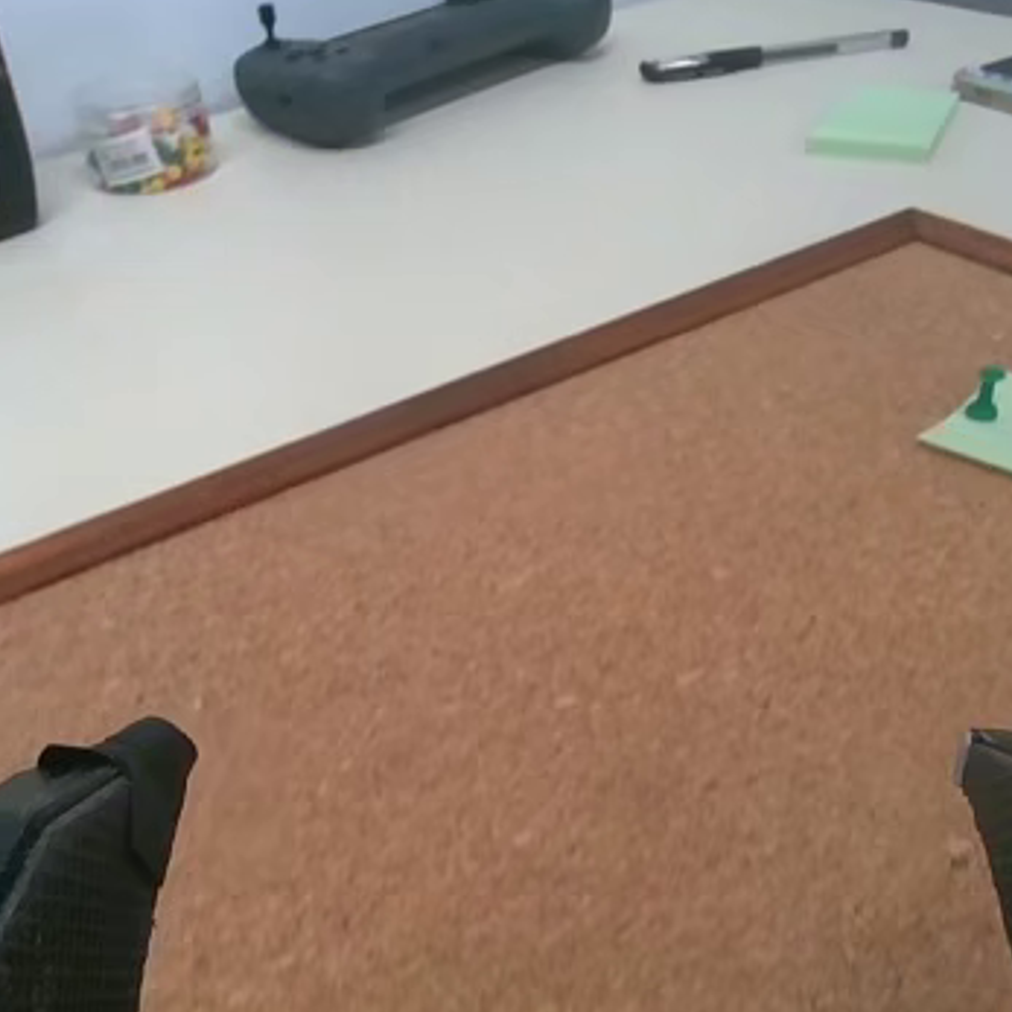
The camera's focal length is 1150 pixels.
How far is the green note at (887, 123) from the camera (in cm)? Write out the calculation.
Real size ≈ 5.4 cm
Endpoints: (825, 118), (947, 128)
Apparent size = √((947 − 825)² + (128 − 118)²) = 122 px
Depth = focal length × real size / apparent size = 1150 × 5.4 / 122 = 50.9 cm
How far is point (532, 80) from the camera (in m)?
0.617
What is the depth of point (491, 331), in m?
0.383
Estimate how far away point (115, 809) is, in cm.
8.9
